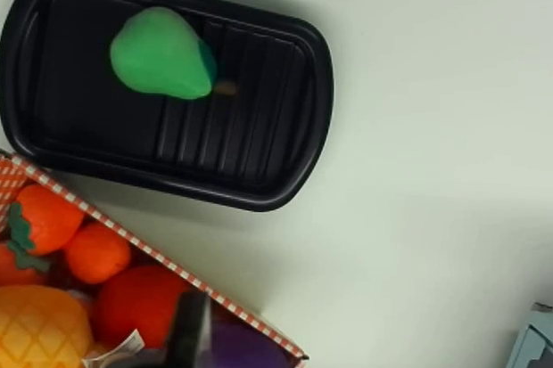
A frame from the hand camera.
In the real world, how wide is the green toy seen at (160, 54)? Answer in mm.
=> 77
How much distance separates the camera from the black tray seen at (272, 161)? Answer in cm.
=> 53.6
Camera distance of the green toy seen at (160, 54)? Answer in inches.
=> 18.6
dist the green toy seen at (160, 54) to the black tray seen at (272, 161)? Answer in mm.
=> 126
